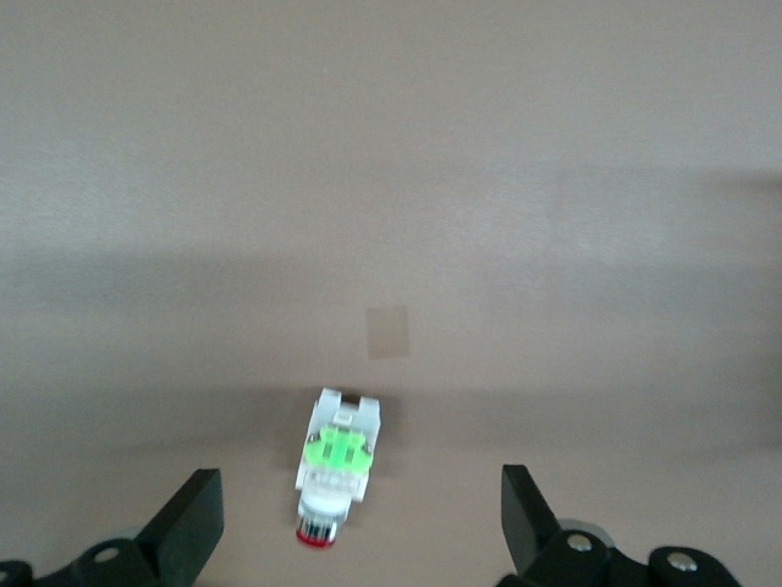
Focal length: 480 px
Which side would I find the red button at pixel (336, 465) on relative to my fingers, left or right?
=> left
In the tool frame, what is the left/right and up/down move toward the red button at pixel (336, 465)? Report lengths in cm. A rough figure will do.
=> left: 2 centimeters, down: 3 centimeters
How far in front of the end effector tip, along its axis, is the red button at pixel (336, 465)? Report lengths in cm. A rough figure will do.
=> 8 centimeters
